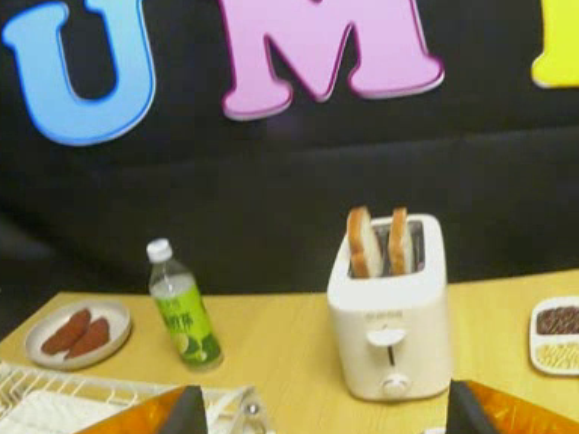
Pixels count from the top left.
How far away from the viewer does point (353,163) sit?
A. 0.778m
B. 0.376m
A
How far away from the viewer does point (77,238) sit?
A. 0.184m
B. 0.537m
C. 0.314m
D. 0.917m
D
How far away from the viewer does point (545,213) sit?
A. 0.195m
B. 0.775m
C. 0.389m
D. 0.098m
B
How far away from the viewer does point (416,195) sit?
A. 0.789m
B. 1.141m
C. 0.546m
A
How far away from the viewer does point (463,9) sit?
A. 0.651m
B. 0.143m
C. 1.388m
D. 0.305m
A
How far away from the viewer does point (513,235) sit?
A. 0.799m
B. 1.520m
A
